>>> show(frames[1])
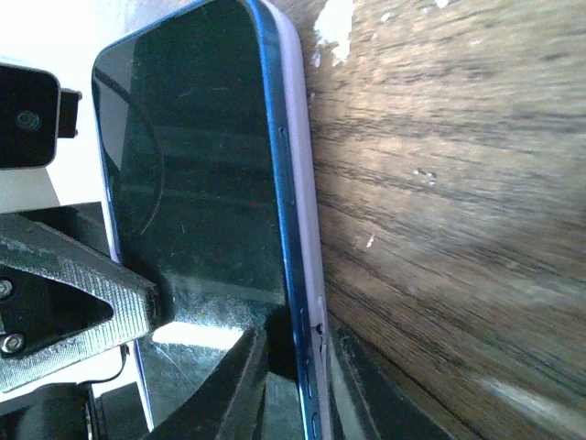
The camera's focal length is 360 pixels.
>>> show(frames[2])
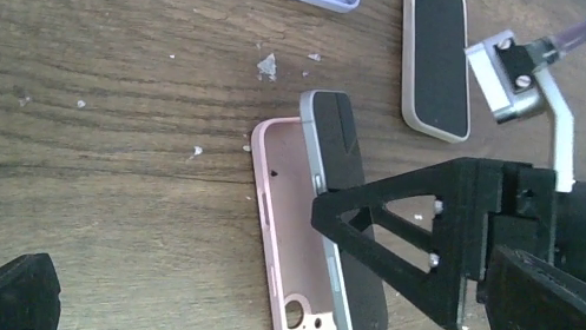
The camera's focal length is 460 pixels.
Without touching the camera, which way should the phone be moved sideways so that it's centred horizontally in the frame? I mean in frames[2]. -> Left.
